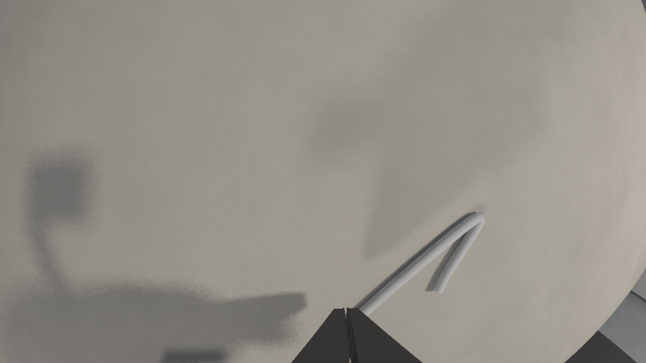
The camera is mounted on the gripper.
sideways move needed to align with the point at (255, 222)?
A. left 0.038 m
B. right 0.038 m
A. left 0.038 m
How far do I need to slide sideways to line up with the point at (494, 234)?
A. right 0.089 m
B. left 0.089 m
A. right 0.089 m
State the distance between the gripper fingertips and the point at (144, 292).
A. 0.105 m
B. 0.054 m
A. 0.105 m
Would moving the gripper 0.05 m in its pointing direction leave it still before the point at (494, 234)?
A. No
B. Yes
A. No
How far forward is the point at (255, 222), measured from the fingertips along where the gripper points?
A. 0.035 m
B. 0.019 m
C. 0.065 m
B. 0.019 m
